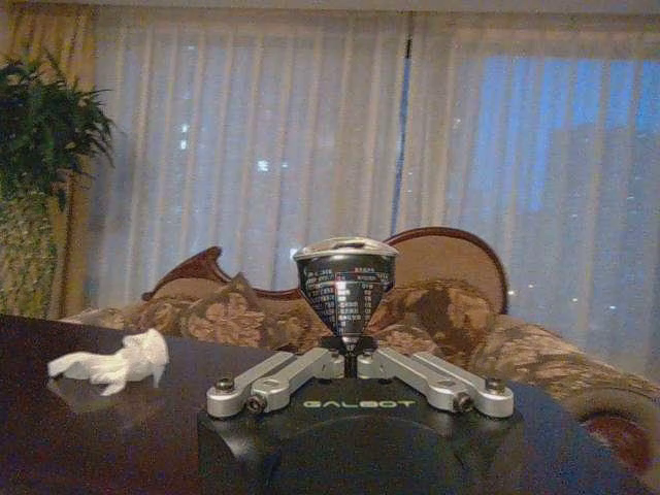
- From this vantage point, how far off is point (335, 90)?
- Maybe 99 inches.
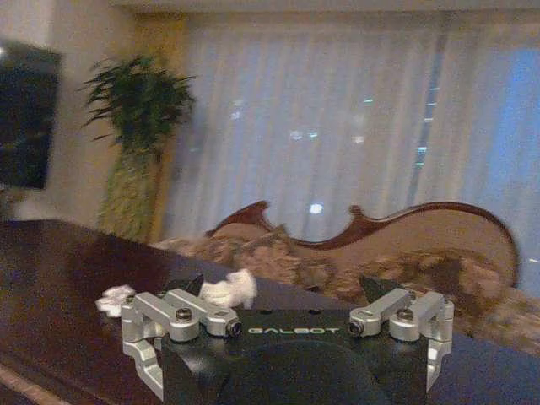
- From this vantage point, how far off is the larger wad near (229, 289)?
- Maybe 20 inches.
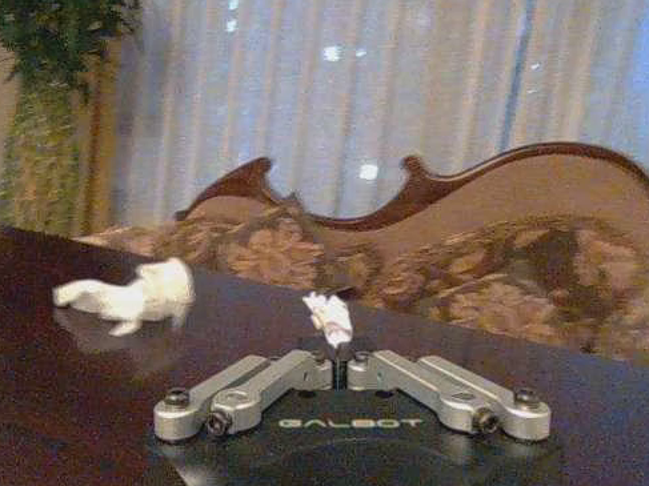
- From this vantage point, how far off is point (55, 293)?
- Maybe 21 inches.
